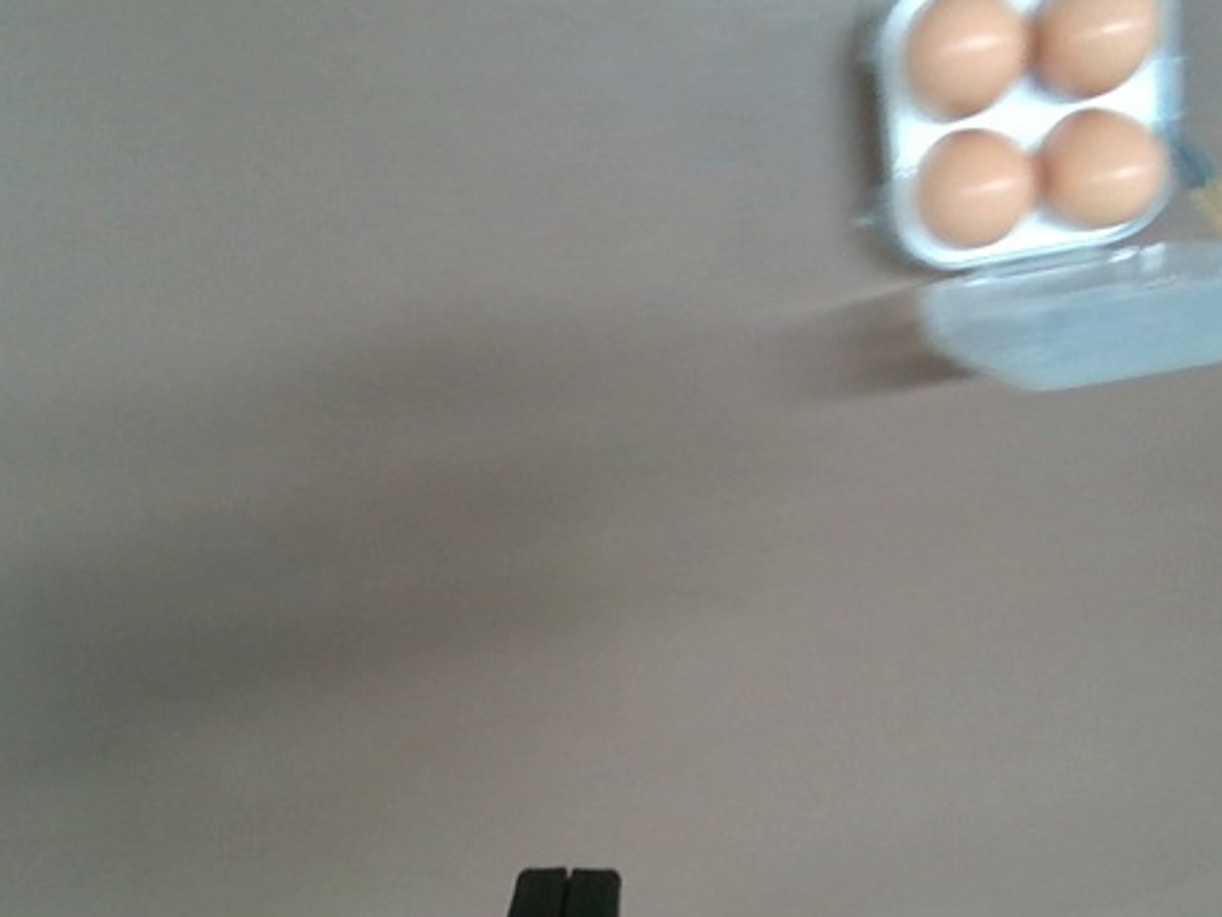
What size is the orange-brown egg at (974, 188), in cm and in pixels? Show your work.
Physical size ≈ 4.0 cm
Endpoints: (917, 188), (1035, 188)
Size in pixels = 1035 - 917 = 118 px
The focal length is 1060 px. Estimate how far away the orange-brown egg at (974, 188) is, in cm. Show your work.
Depth = focal length · physical size / size in pixels = 1060 · 4.0 / 118 = 35.9 cm
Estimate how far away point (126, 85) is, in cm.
38.2
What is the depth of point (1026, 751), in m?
0.508
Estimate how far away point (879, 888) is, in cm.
53.4
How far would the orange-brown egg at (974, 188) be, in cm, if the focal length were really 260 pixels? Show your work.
Depth = focal length · physical size / size in pixels = 260 · 4.0 / 118 = 8.8 cm
